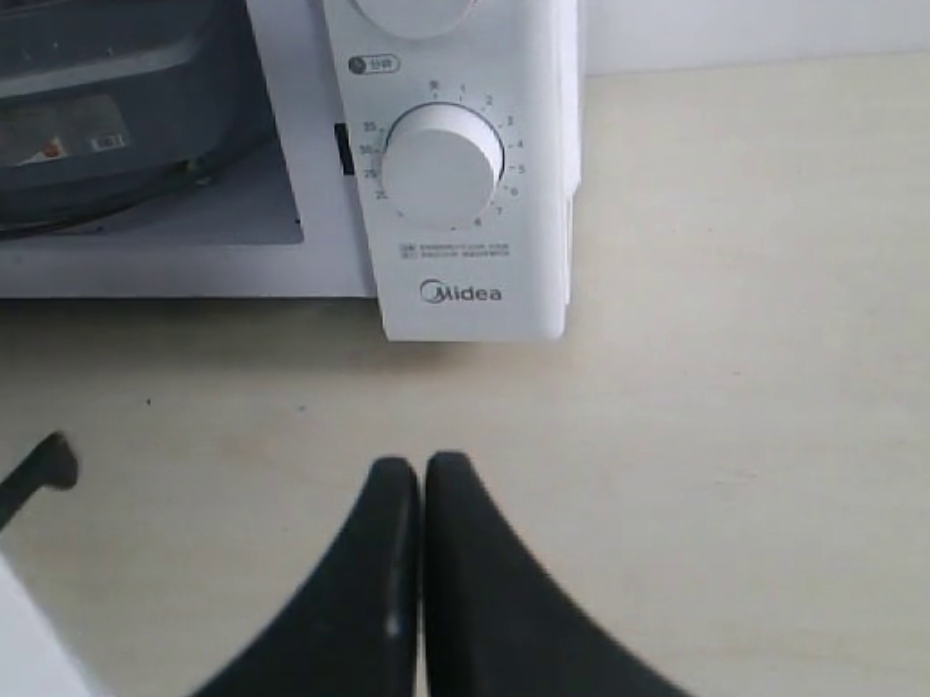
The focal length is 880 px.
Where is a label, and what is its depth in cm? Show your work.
Position in the image: (74, 127)
Edges: (24, 106), (32, 163)
Size in the image = sqrt((32 - 24)^2 + (163 - 106)^2) = 58 px
Physical size ≈ 3.2 cm
Distance = focal length * physical size / size in the image = 880 * 3.2 / 58 = 48.6 cm
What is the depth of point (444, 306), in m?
0.380
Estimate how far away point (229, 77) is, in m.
0.476
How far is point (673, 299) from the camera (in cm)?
42.4
